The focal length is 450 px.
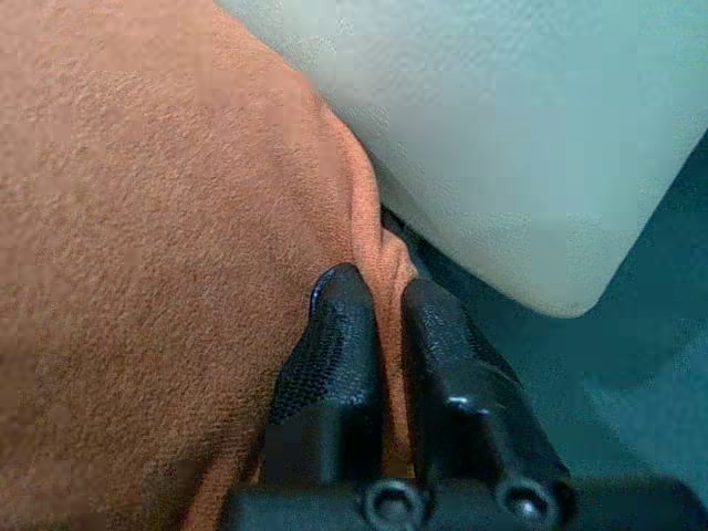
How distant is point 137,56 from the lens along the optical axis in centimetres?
8.2

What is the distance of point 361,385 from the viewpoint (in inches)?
2.47

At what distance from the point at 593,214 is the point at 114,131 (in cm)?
11.7

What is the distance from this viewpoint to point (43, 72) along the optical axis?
0.07 m

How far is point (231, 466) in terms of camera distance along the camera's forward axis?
0.225 feet

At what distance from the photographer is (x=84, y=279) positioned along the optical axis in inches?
2.38

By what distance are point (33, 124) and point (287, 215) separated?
1.77 inches

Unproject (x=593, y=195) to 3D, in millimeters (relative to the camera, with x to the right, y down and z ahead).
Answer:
(64, -18, 118)

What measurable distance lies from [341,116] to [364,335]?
0.296 ft

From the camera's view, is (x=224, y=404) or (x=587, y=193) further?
(x=587, y=193)

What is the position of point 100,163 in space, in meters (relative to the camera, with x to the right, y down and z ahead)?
(-0.038, -0.015, 0.067)

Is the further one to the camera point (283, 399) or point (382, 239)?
point (382, 239)

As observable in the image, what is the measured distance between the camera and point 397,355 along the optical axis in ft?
0.29

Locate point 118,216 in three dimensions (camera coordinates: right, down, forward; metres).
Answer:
(-0.035, -0.007, 0.066)

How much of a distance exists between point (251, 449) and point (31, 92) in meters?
0.06

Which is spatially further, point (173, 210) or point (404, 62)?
point (404, 62)

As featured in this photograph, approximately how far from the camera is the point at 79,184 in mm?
64

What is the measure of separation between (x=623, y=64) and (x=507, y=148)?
29 millimetres

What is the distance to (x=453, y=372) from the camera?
0.06 metres

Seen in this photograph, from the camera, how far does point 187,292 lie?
2.75 inches

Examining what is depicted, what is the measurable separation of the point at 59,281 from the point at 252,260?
0.03 metres
